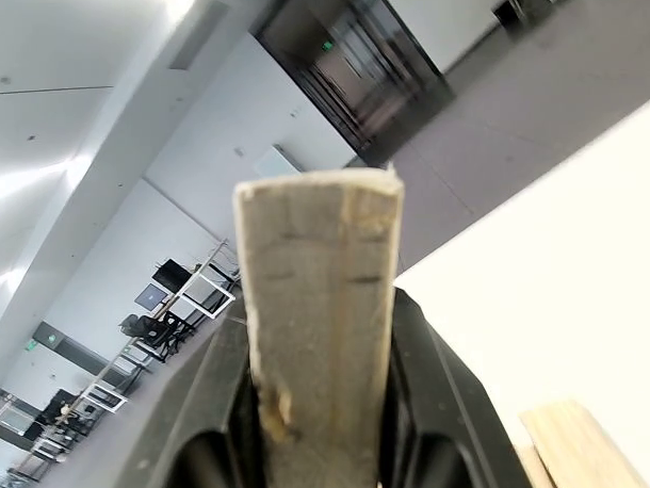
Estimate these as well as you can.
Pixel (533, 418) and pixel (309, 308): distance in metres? 0.233
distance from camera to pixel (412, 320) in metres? 0.063
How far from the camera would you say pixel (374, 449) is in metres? 0.058
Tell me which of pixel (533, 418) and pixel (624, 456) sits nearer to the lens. pixel (624, 456)
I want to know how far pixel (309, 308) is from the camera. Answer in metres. 0.054
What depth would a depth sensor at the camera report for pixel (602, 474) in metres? 0.163
